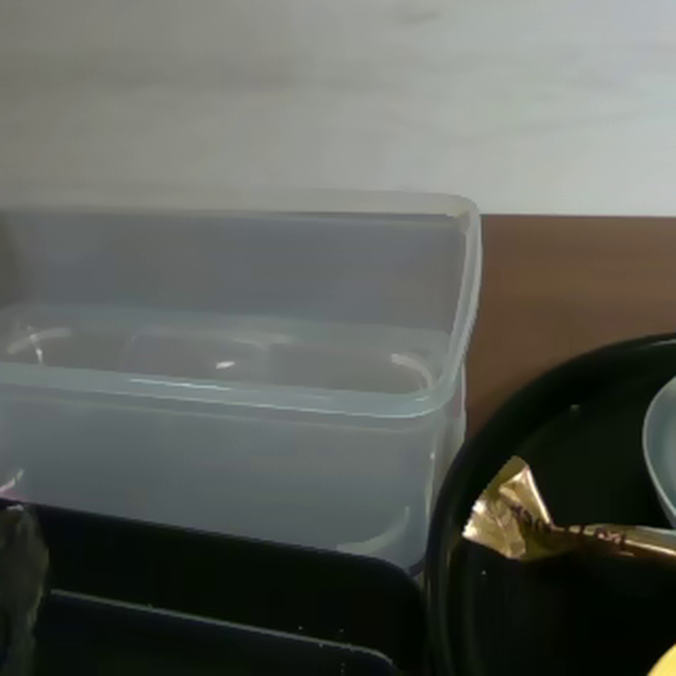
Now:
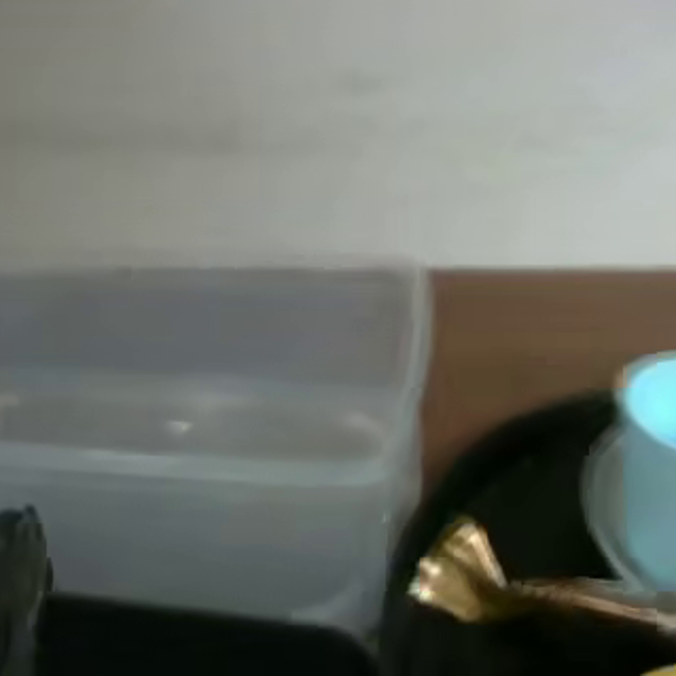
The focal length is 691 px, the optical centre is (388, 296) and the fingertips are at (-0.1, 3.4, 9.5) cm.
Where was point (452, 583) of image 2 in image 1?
[497, 521]
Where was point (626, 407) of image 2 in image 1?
out of view
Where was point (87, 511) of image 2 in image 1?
[139, 439]
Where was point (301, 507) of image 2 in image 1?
[351, 438]
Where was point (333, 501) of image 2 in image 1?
[383, 433]
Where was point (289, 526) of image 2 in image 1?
[337, 458]
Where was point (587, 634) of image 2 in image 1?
[638, 573]
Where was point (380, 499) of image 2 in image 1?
[427, 435]
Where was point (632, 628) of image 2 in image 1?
out of view
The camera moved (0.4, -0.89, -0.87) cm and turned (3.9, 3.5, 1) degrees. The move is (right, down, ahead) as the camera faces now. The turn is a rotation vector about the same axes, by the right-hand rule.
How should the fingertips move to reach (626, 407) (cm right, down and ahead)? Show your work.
Same point in image 1: out of view, so can't triangulate
Estimated depth ≈ 28.8 cm
Right of the camera = (x - centre x) · depth / focal length = (626 - 388) · 28.8 / 691 = 9.9 cm
Down from the camera = (y - centre y) · depth / focal length = (407 - 296) · 28.8 / 691 = 4.6 cm
From the fingertips = (right, down, depth) - fingertips = (9.9, 4.6, 28.8) - (-0.1, 3.4, 9.5) = (10.0, 1.2, 19.3) cm
Between the fingers? no
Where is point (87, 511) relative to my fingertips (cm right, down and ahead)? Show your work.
Same point in image 1: (139, 439)
Lens distortion: small, but the point shifts too little to triangulate reliably
Estimated depth ≈ 26.4 cm
Right of the camera = (x - centre x) · depth / focal length = (87 - 388) · 26.4 / 691 = -11.5 cm
Down from the camera = (y - centre y) · depth / focal length = (511 - 296) · 26.4 / 691 = 8.2 cm
From the fingertips = (right, down, depth) - fingertips = (-11.5, 8.2, 26.4) - (-0.1, 3.4, 9.5) = (-11.4, 4.8, 16.9) cm
Between the fingers? no
